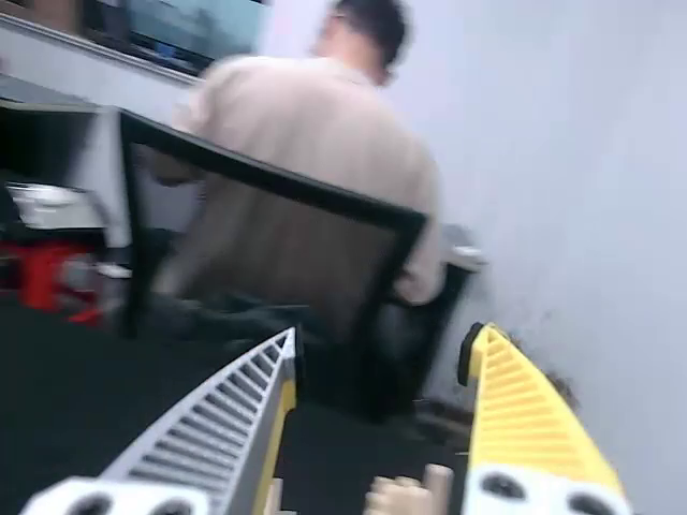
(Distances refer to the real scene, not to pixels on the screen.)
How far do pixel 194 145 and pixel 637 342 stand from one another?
3.694 feet

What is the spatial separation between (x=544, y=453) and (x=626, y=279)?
4.684 feet

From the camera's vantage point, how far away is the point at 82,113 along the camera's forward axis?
2.015m

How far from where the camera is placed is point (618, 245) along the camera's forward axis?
54.60 inches

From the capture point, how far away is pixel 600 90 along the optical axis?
165.6 cm

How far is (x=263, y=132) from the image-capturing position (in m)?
0.739

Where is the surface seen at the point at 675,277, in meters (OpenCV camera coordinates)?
(0.769, 0.046, 1.123)

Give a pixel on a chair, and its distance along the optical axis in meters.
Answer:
(268, 205), 0.747 meters

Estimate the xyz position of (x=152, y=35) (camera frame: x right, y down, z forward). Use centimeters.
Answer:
(-89.6, -104.7, 230.0)

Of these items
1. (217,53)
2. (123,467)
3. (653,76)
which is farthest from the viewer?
(217,53)

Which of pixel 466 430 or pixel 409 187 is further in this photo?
pixel 466 430

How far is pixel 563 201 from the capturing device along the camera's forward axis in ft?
5.690

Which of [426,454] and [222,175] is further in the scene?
[222,175]

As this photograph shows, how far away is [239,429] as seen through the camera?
9.1 cm

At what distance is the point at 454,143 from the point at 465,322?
70.1cm

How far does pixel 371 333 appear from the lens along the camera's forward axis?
83.6 cm

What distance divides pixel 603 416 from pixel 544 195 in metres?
0.809

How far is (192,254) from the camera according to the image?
0.812 meters
